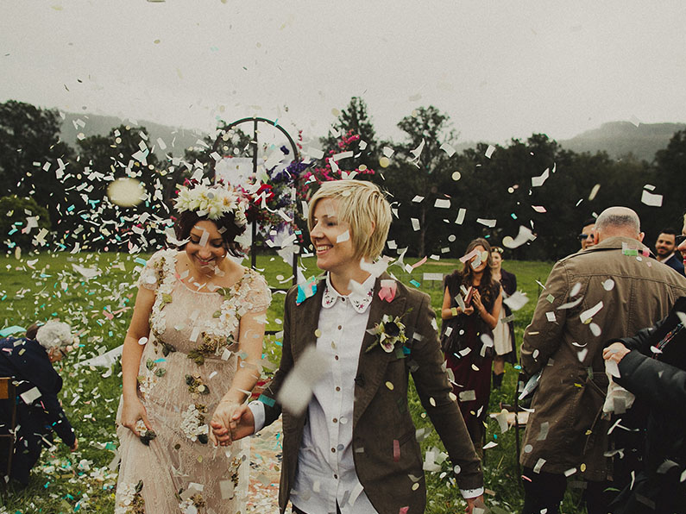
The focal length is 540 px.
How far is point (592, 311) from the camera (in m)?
3.28
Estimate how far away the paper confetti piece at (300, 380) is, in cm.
236.9
